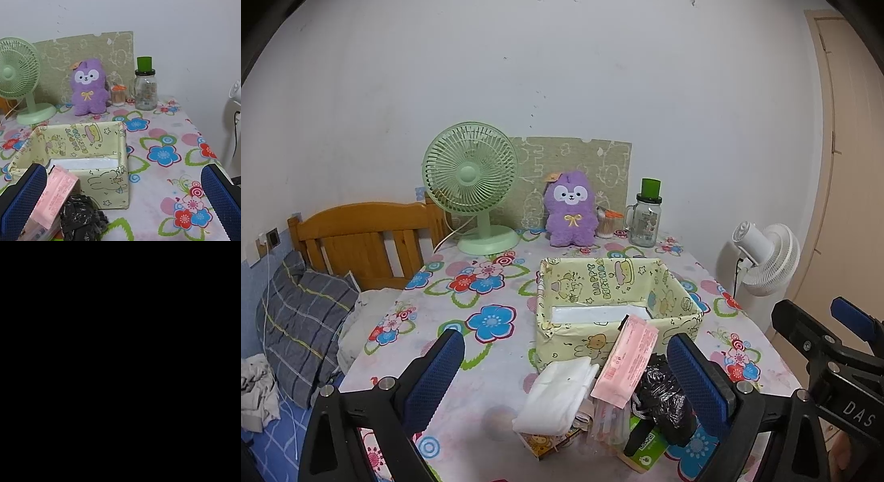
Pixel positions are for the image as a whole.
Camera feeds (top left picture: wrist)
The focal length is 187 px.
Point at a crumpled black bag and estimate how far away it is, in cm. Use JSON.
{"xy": [82, 225], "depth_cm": 19.9}
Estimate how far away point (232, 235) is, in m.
0.062
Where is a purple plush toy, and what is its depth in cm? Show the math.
Location: (88, 88)
Edge pixels: (71, 88), (105, 85)
Size in pixels = √((105 - 71)² + (88 - 85)²) = 34 px
Actual size ≈ 12.6 cm
Depth = focal length · actual size / size in pixels = 187 · 12.6 / 34 = 69.3 cm
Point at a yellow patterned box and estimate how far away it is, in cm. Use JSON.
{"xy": [76, 147], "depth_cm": 40.0}
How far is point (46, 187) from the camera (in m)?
0.231
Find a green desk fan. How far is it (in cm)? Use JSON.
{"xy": [15, 74], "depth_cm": 51.3}
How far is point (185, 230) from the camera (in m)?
0.238
